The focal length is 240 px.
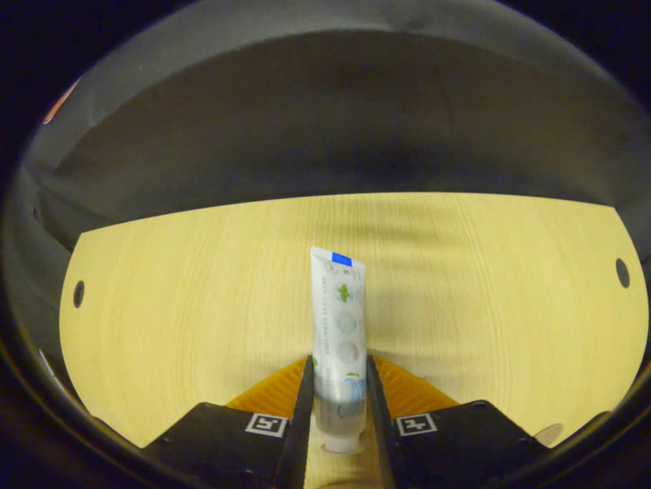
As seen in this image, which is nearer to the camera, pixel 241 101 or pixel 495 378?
pixel 495 378

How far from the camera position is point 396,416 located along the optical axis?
70mm

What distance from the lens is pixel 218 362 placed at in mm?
148

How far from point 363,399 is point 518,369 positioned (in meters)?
0.129

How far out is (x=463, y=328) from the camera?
0.442 feet

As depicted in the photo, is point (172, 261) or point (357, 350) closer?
point (357, 350)

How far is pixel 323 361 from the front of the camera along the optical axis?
11.8cm

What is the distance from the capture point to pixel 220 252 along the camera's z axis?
8.56 inches

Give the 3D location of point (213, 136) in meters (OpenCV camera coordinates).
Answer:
(-0.112, -0.118, 0.180)

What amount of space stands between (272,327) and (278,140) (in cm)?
18.5

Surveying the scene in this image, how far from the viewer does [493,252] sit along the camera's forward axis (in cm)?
16.8

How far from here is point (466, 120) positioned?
0.524 feet

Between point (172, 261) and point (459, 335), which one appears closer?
point (459, 335)

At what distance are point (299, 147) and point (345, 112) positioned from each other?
0.060 metres

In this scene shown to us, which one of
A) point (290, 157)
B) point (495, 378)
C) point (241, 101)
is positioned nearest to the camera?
point (495, 378)

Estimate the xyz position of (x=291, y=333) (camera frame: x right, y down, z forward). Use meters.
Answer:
(-0.026, 0.074, 0.158)

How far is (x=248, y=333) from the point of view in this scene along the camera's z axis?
16.2 cm

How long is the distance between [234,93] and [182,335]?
0.241 m

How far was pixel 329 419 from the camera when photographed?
0.103 meters

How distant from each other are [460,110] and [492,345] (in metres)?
0.234

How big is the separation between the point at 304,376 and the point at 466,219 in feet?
0.702

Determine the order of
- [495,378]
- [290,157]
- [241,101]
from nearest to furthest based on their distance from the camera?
1. [495,378]
2. [241,101]
3. [290,157]

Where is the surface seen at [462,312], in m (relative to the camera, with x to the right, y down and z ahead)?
(0.102, 0.058, 0.143)
